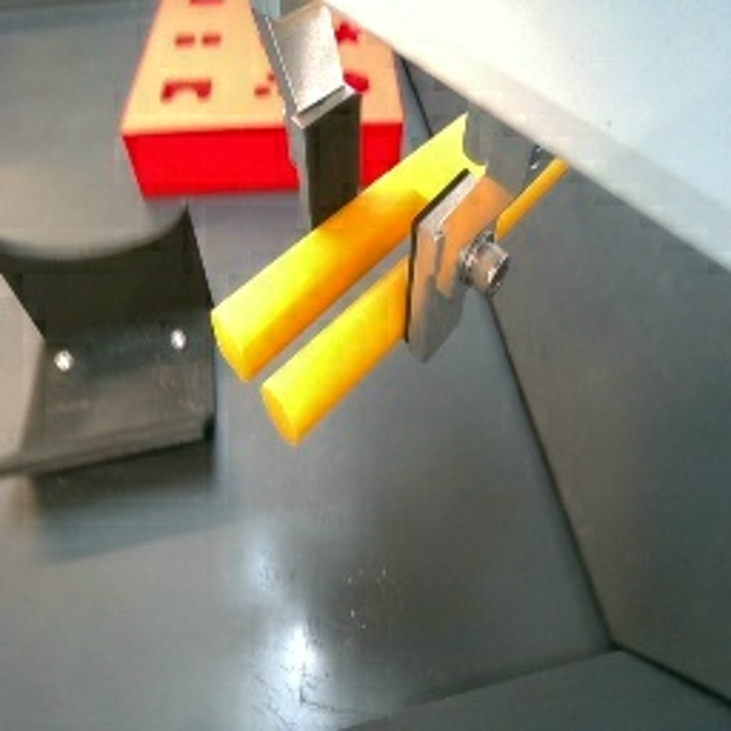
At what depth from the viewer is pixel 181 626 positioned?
237 millimetres

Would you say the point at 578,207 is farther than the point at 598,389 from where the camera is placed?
Yes

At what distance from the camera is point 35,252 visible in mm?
274

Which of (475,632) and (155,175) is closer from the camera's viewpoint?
(475,632)

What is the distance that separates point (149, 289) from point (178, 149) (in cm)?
11.1

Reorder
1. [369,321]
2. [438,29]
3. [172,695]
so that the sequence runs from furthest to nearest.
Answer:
[172,695], [369,321], [438,29]

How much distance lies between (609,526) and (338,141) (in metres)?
0.21

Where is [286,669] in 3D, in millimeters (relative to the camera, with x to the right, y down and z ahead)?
(-36, 118, 229)

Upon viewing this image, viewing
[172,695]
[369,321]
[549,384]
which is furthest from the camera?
[549,384]

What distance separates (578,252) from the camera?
29.0 centimetres

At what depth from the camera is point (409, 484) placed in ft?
0.91

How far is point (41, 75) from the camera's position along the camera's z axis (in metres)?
0.48

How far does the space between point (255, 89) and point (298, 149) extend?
29.2 centimetres

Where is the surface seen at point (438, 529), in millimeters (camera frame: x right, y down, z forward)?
(48, 73, 263)

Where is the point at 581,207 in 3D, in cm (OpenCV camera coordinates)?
(15.0, -7.9, 29.5)

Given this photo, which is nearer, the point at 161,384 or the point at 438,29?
the point at 438,29

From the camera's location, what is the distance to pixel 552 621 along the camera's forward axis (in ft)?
0.79

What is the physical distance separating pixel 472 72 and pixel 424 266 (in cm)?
4.5

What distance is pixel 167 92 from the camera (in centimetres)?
38.8

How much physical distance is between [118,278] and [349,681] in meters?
0.24

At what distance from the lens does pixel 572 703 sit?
0.20 meters

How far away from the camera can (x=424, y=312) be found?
11.8cm

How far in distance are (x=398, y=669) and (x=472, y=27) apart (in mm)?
227
